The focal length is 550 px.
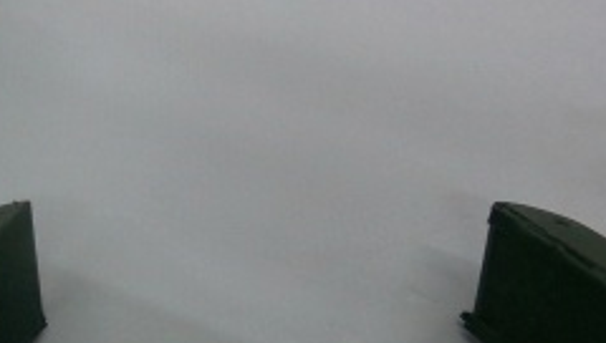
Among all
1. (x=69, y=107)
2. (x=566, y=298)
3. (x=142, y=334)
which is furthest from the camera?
(x=69, y=107)

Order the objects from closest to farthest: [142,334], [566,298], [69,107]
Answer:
1. [566,298]
2. [142,334]
3. [69,107]

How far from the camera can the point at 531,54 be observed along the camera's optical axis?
0.143m

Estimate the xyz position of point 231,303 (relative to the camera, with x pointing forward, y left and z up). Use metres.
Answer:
(0.104, 0.014, -0.026)

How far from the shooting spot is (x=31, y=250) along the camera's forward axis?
8.2cm

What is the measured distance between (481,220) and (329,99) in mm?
42

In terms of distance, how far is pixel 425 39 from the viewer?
142mm

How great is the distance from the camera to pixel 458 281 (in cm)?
11.2

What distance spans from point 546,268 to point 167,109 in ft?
0.270

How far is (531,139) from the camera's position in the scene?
13.0cm

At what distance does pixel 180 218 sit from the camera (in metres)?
0.111

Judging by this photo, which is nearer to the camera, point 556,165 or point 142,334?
point 142,334

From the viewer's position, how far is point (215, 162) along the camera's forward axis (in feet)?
0.390

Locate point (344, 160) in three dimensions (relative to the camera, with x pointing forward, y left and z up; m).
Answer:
(0.123, -0.008, 0.002)

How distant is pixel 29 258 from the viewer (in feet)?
0.266

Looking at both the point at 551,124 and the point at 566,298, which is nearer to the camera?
the point at 566,298

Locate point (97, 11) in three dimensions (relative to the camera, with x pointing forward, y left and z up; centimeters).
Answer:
(13.6, 5.3, 4.1)

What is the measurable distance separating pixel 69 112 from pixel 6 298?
59 mm

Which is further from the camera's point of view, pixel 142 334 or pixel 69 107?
pixel 69 107

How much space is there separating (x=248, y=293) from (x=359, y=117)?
0.159 feet

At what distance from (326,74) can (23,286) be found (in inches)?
3.29

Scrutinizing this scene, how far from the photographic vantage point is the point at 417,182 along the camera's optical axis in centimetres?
12.2

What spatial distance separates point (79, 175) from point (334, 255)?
5.7 cm
